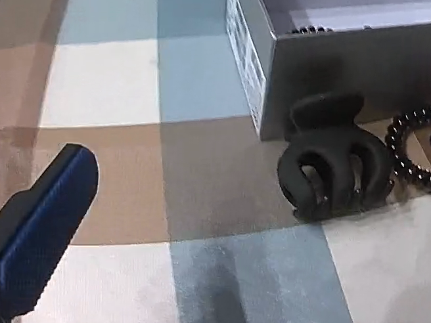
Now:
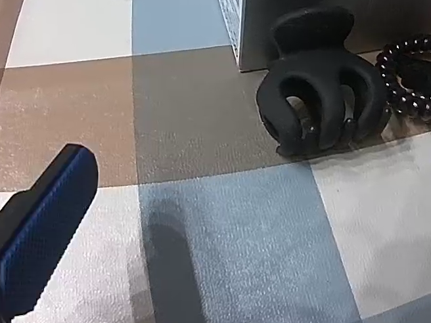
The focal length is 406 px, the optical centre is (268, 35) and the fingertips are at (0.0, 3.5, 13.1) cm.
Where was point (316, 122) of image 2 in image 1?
[328, 190]
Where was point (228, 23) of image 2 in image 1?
[249, 95]
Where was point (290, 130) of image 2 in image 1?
[305, 196]
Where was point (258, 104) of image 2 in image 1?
[278, 174]
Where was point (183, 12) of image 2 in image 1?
[206, 81]
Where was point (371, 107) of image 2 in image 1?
[378, 176]
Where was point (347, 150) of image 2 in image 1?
[355, 213]
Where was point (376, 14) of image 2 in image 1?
[385, 87]
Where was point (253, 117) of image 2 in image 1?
[272, 184]
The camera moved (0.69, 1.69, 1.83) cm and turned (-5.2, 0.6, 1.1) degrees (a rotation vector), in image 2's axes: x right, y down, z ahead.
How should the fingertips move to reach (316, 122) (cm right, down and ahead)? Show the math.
Same point in image 1: (328, 190)
Lens distortion: too large to triangulate
Depth by eye: about 13.9 cm
Right of the camera = (x - centre x) * depth / focal length = (316 - 268) * 13.9 / 406 = 1.6 cm
Down from the camera = (y - centre y) * depth / focal length = (122 - 35) * 13.9 / 406 = 3.0 cm
Offset = (right, down, depth) - fingertips = (1.6, 3.0, 13.9) - (0.0, 3.5, 13.1) = (1.6, -0.5, 0.8) cm
Between the fingers? maybe
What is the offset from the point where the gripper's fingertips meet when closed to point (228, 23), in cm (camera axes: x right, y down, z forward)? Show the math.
Same point in image 1: (249, 95)
Lens distortion: small
With the camera's turn undone = (249, 95) rotated by (5.2, -0.6, -1.1) degrees = (246, 58)
Shift in y = 58 - 23 = 35 px
Pixels from centre = 58 - 35 = 23 px
Depth = (focal length * move down - pixels from centre * move ahead) / shift = (406 * 1.69 - 23 * 1.83) / 35 = (686.14 - 42.09) / 35 = 644.05 / 35 = 18.4 cm
Right of the camera = (x - centre x) * depth / focal length = (228 - 268) * 18.4 / 406 = -1.8 cm
Down from the camera = (y - centre y) * depth / focal length = (23 - 35) * 18.4 / 406 = -0.5 cm
Offset = (right, down, depth) - fingertips = (-1.8, -0.5, 18.4) - (0.0, 3.5, 13.1) = (-1.8, -4.0, 5.3) cm
Between the fingers? no
